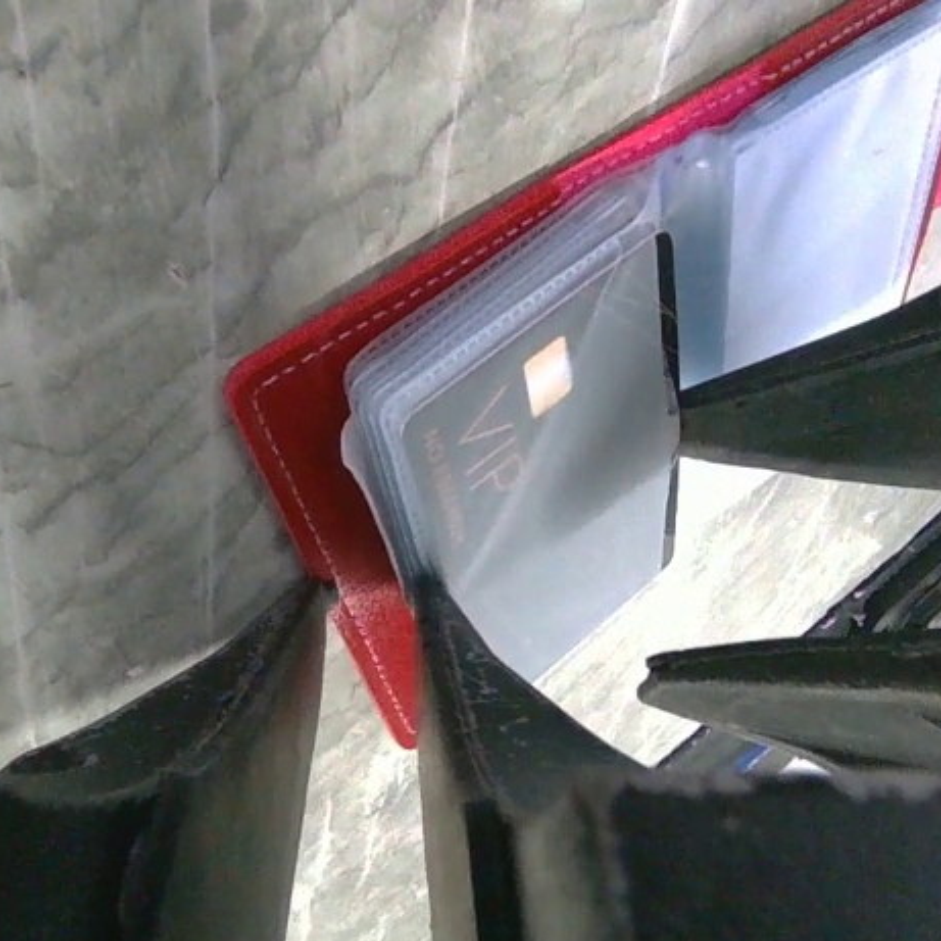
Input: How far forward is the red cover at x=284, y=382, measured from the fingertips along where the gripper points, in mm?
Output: 7 millimeters along the approach axis.
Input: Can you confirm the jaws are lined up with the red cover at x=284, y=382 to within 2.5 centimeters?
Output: nope
